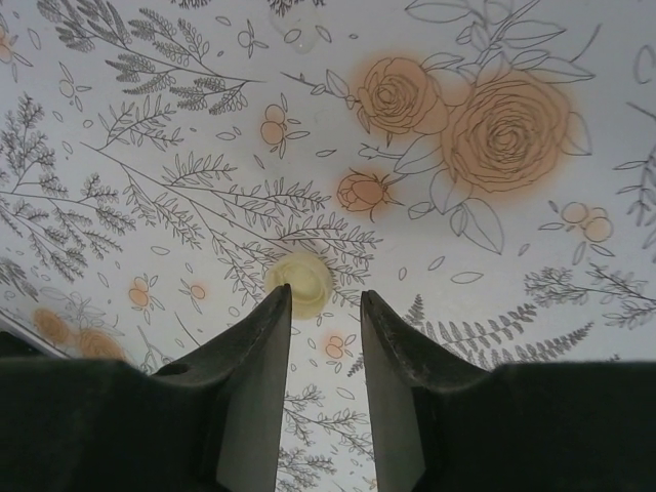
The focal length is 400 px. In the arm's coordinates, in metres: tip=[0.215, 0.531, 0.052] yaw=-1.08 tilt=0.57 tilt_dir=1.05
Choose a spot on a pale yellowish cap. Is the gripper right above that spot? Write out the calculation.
Pale yellowish cap: at (299, 284)
Going straight down, the gripper lands at: (351, 259)
Error right in the image ≈ -0.024 m
Error up in the image ≈ -0.015 m
Image right, in the arm's axes = (cos(yaw), sin(yaw)) = (cos(-1.08), sin(-1.08)) = (0.471, -0.882)
Image up, in the arm's axes = (-sin(yaw), cos(yaw)) = (0.882, 0.471)
Move = error right × image right + error up × image up = -0.024 × (0.471, -0.882) + (-0.015) × (0.882, 0.471) = (-0.025, 0.014) m
New position = tip + move = (0.215, 0.531) + (-0.025, 0.014) = (0.190, 0.545) m
Distance to move = √((-0.025)² + 0.014²) = 0.029 m
Lined up (within 0.02 m)? 0.029 ≥ 0.02, so no
